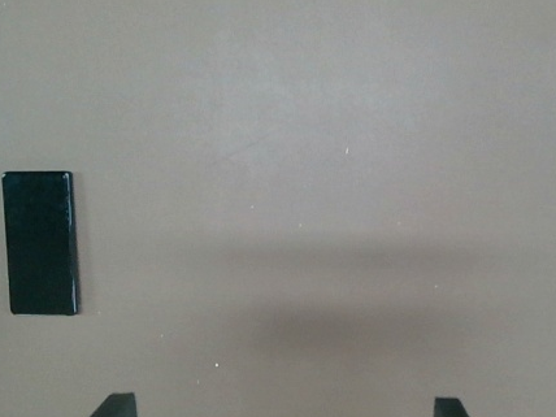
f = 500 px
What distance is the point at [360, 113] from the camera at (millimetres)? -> Approx. 528 mm.
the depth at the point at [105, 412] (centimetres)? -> Approx. 13.9 cm.
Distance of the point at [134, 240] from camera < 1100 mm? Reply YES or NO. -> YES.
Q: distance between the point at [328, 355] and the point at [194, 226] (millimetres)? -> Approx. 205 mm.
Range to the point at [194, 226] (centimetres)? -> Approx. 55.5 cm.
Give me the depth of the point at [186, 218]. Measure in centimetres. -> Approx. 55.5 cm.
